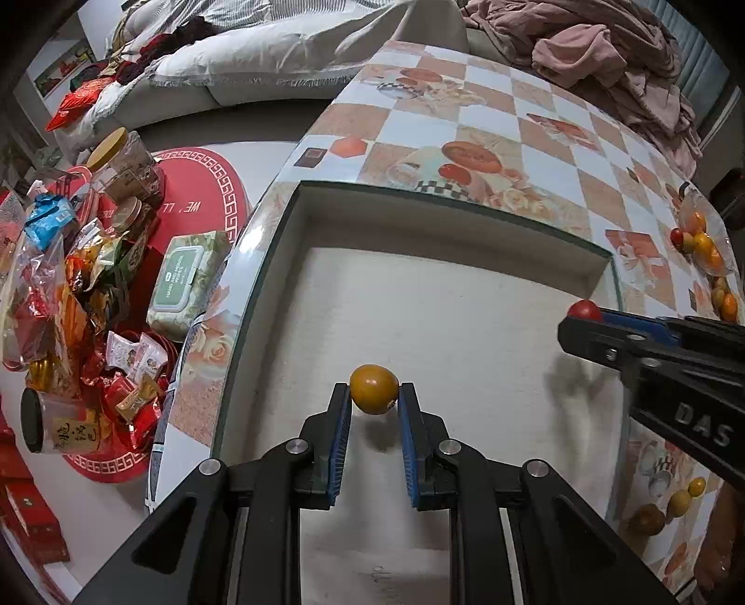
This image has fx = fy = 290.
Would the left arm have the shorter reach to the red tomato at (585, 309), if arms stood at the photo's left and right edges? no
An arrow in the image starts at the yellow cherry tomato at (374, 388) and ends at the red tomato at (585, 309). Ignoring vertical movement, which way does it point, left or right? right
